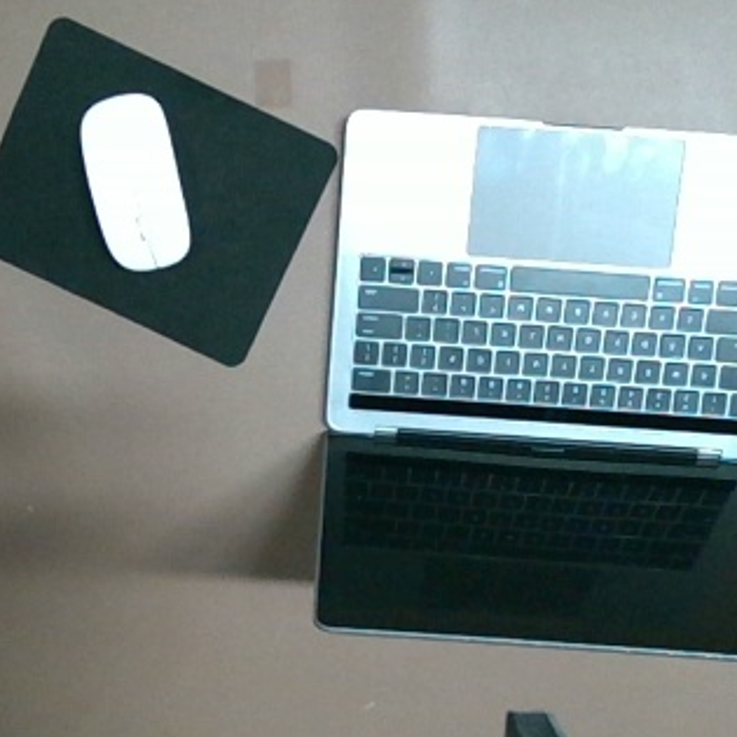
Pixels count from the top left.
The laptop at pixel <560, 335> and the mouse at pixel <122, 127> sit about 0.32 m from each other.
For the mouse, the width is 0.06 m.
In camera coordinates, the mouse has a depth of 0.58 m.
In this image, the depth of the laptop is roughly 0.60 m.
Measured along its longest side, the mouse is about 0.11 m.
